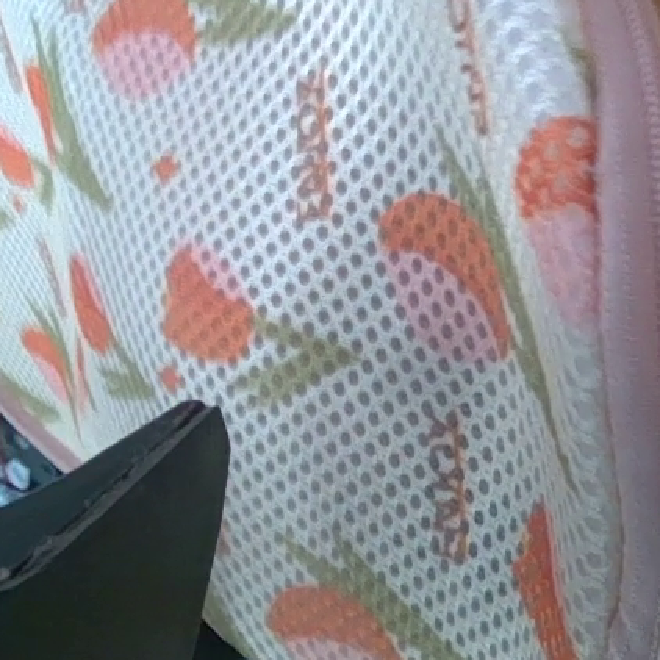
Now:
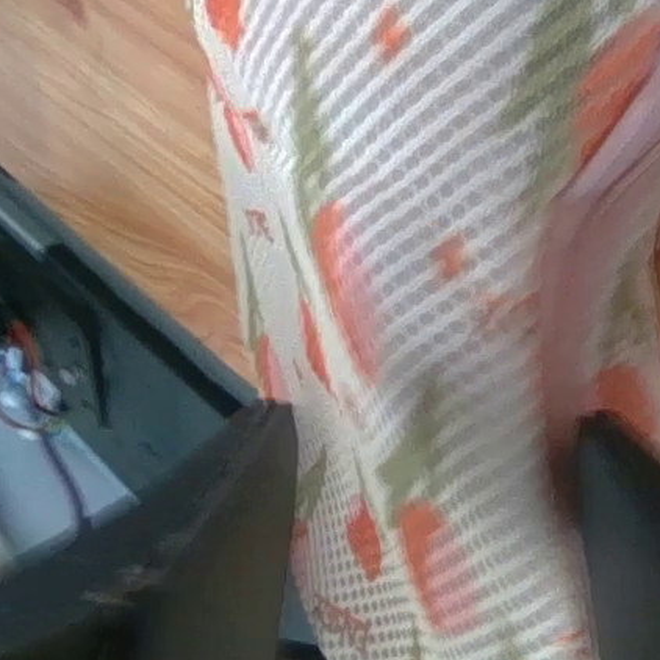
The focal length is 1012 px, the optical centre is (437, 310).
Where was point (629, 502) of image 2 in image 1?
on the gripper
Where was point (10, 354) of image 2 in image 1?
out of view
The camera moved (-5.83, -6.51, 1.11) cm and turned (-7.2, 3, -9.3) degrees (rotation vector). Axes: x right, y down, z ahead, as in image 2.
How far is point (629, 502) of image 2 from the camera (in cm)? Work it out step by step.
In image 1: it moves with the camera, so can't triangulate
Depth ≈ 10.3 cm
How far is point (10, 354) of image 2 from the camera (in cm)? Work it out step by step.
In image 1: out of view, so can't triangulate
Depth ≈ 54.4 cm
